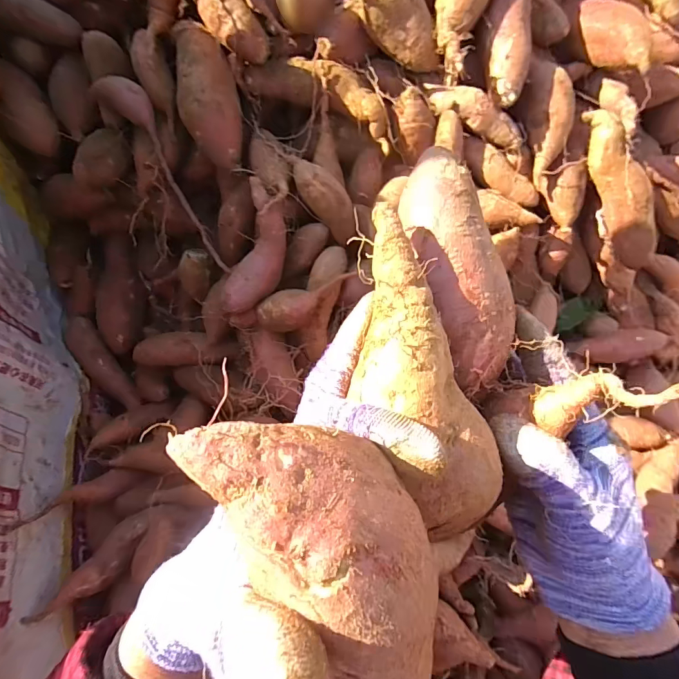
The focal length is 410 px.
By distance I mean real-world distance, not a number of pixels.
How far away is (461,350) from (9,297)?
47.6 cm

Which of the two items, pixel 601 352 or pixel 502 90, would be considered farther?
pixel 601 352

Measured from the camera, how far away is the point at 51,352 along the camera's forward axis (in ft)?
1.54

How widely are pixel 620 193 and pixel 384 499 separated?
49.3 centimetres

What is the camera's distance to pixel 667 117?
1.804 ft

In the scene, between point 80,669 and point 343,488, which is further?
point 80,669

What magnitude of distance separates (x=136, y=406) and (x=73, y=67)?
41.4cm

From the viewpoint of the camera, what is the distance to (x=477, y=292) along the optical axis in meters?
0.19

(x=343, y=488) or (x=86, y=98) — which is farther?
(x=86, y=98)

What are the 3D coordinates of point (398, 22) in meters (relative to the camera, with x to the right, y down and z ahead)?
(0.059, -0.319, 0.413)

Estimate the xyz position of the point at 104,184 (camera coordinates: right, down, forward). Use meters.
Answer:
(-0.276, -0.182, 0.481)

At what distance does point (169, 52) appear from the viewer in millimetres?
472

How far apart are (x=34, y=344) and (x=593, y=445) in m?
0.52

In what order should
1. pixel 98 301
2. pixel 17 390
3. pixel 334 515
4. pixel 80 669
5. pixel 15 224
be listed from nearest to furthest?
pixel 334 515
pixel 80 669
pixel 17 390
pixel 15 224
pixel 98 301

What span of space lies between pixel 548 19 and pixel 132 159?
1.648 ft

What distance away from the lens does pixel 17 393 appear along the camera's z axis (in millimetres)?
411

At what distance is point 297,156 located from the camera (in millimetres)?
464

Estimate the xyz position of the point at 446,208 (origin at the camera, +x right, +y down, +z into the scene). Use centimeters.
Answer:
(4.9, -6.0, 18.9)

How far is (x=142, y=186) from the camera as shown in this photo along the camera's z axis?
484mm

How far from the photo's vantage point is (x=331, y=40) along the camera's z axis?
44.2cm

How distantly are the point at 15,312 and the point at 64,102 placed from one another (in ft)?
0.84

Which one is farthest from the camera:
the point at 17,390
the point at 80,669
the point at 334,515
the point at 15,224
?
the point at 15,224

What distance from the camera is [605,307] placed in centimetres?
57.4
